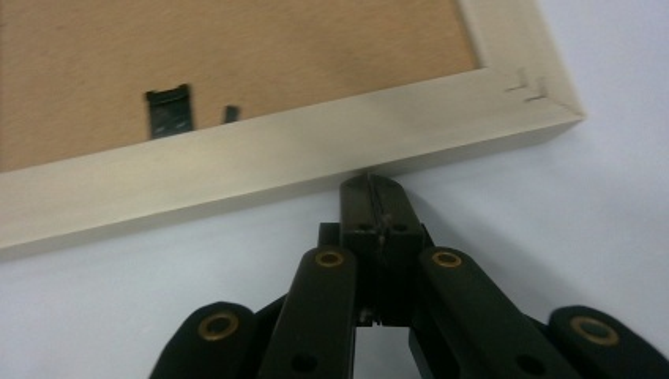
Depth estimate for the spot at (436, 86), please. [centimeters] Answer: ~11 centimetres
Distance of the spot at (625, 56) from the lens in centimeters? Answer: ~13 centimetres
How far is it from the spot at (235, 18) over to the spot at (657, 158) in centimeters? Answer: ~17 centimetres
What is the depth separation between the spot at (142, 146) and the spot at (40, 93), the farther of the two in centimeters? Answer: ~2 centimetres
distance from camera to the spot at (657, 158) in centimeters? Answer: ~12 centimetres
what depth is the spot at (600, 213) at
[centimeters] Answer: ~12 centimetres
So how far away from us is the spot at (235, 18) in this picture in centimeters? Answer: ~15 centimetres
